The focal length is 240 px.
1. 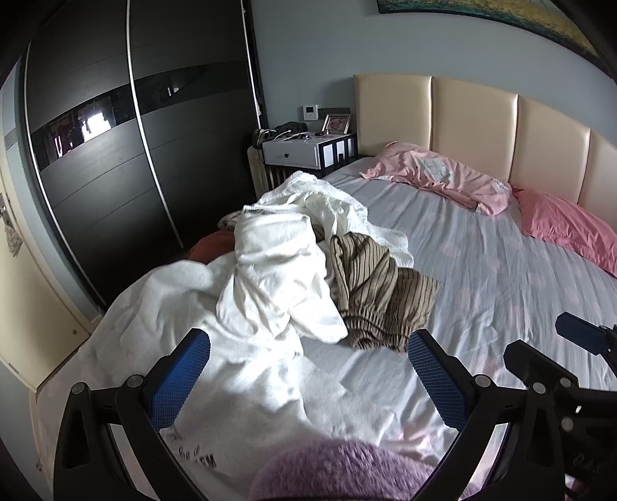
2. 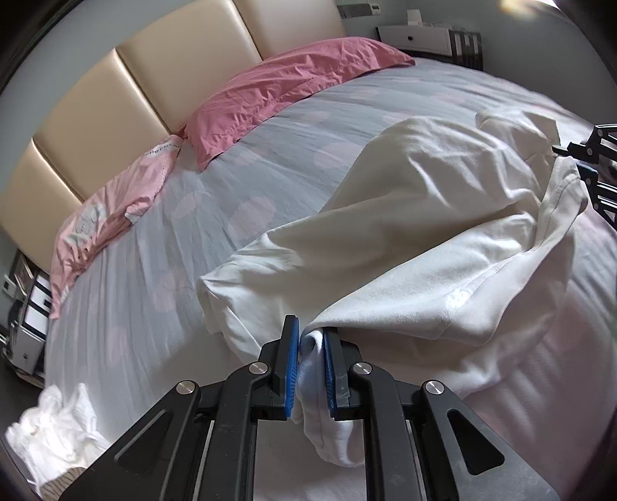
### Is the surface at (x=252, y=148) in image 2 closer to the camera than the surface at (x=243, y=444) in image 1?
no

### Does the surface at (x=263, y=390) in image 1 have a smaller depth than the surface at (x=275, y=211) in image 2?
yes

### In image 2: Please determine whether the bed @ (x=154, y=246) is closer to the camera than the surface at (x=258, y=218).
no

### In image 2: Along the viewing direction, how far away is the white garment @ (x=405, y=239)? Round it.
0.16 m

